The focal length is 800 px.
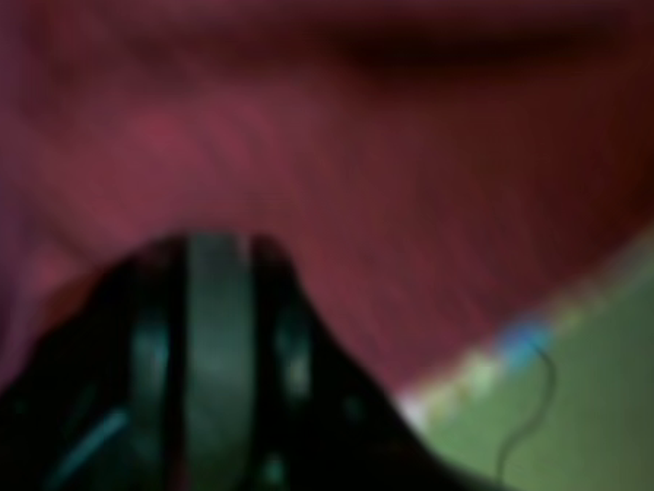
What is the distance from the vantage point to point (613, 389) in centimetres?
139.1

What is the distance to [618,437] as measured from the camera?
1.410m

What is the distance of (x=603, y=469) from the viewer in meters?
1.403

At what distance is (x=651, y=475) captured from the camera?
4.819 ft
